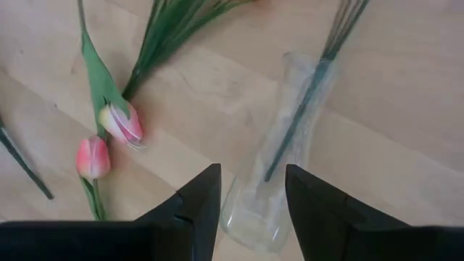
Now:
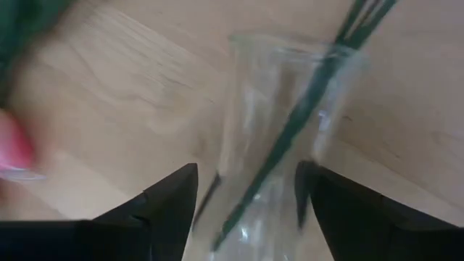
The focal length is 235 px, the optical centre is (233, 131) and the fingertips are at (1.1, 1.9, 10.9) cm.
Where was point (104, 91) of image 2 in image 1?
[193, 91]
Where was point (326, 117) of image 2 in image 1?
[318, 104]
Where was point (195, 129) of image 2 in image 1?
[246, 109]
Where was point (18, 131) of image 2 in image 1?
[139, 117]
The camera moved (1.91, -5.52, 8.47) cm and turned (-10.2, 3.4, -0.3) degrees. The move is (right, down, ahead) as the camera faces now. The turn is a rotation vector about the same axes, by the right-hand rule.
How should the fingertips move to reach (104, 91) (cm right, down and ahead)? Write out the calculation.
Same point in image 1: (193, 91)
Lens distortion: small
Without the rotation = (193, 91) rotated by (10.2, -3.4, 0.3) degrees = (176, 45)
Disparity in x = 176 - 104 = 72 px
Pixels from centre = 176 - 233 = -57 px
Depth = (focal length * move right - pixels from centre * move ahead) / disparity = (235 * 1.91 - (-57) * 8.47) / 72 = (448.85 - (-482.79)) / 72 = 931.64 / 72 = 12.9 cm
Right of the camera = (x - centre x) * depth / focal length = (104 - 233) * 12.9 / 235 = -7.1 cm
Down from the camera = (y - centre y) * depth / focal length = (91 - 131) * 12.9 / 235 = -2.2 cm
From the fingertips = (right, down, depth) - fingertips = (-7.1, -2.2, 12.9) - (1.1, 1.9, 10.9) = (-8.2, -4.1, 2.0) cm
Between the fingers? no
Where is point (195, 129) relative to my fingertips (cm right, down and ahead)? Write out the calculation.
Same point in image 1: (246, 109)
Lens distortion: small
Without the rotation = (246, 109) rotated by (10.2, -3.4, 0.3) degrees = (232, 66)
Disparity in y = 66 - 129 = -63 px
Pixels from centre = 66 - 131 = -65 px
Depth = (focal length * move down - pixels from centre * move ahead) / disparity = (235 * (-5.52) - (-65) * 8.47) / (-63) = (-1297.2 - (-550.55)) / (-63) = -746.65 / (-63) = 11.9 cm
Right of the camera = (x - centre x) * depth / focal length = (195 - 233) * 11.9 / 235 = -1.9 cm
Down from the camera = (y - centre y) * depth / focal length = (129 - 131) * 11.9 / 235 = -0.1 cm
From the fingertips = (right, down, depth) - fingertips = (-1.9, -0.1, 11.9) - (1.1, 1.9, 10.9) = (-3.0, -2.0, 1.0) cm
Between the fingers? no
